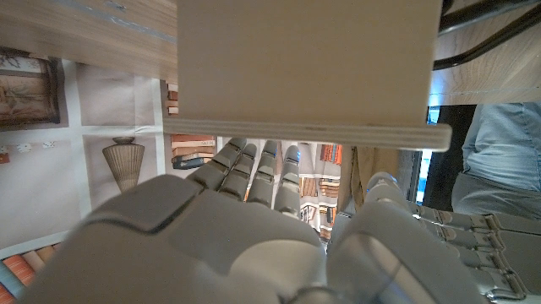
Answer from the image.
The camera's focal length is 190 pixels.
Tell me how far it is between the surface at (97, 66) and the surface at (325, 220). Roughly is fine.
approximately 126 cm
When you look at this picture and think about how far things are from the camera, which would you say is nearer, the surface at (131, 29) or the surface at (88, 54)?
the surface at (131, 29)
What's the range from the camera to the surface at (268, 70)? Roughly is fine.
approximately 9 cm
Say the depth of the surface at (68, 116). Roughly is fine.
approximately 38 cm
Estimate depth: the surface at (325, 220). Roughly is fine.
approximately 127 cm
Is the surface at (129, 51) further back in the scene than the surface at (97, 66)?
no
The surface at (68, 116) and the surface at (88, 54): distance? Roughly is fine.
approximately 13 cm
